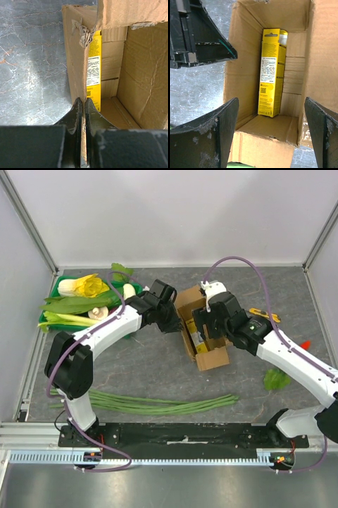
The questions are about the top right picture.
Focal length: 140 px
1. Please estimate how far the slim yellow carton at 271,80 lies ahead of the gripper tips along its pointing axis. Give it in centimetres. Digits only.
10.8
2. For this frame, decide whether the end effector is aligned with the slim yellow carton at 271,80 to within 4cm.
No
